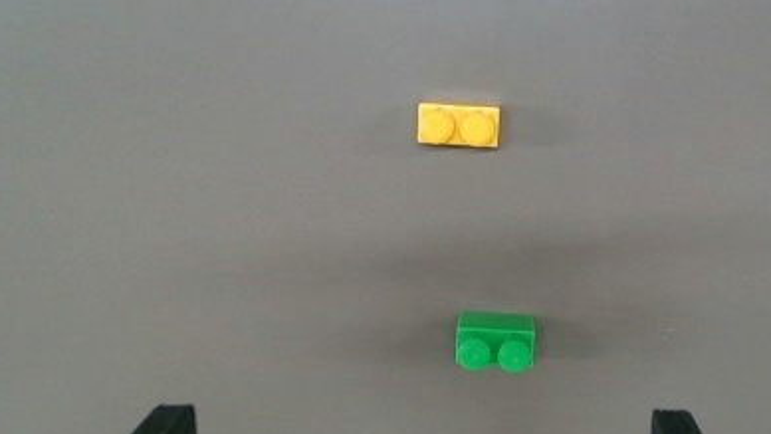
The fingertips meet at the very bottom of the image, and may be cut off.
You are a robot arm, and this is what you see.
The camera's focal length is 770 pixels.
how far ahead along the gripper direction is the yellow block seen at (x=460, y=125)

0.435 meters

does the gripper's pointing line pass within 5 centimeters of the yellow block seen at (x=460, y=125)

Yes

